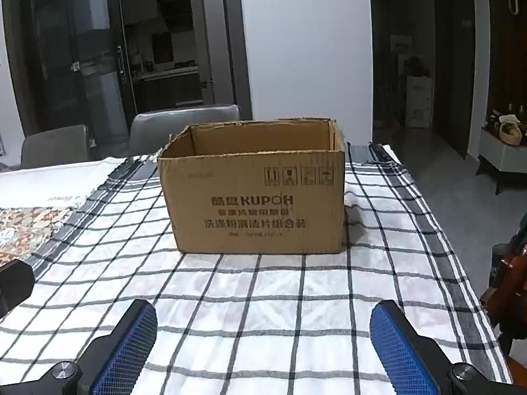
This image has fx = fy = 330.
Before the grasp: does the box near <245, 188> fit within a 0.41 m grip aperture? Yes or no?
yes
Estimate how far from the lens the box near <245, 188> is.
40.4 cm or so.
